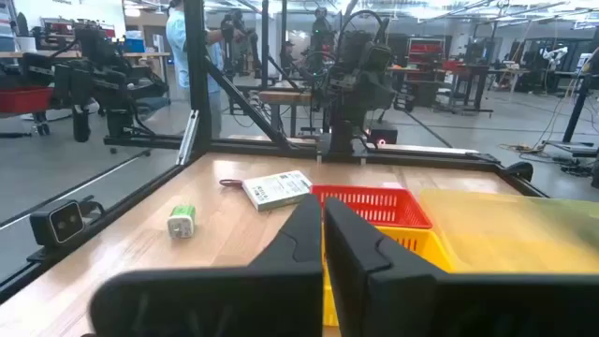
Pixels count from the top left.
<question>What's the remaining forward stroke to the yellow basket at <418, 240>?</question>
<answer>~0.213 metres</answer>
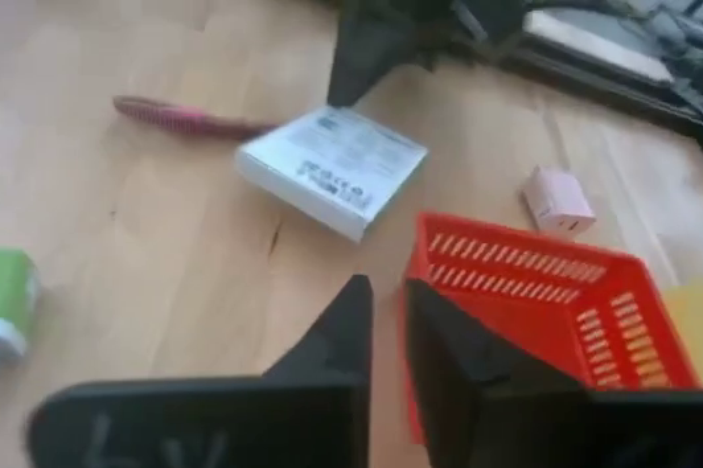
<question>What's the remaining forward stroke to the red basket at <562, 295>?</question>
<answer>~0.152 metres</answer>
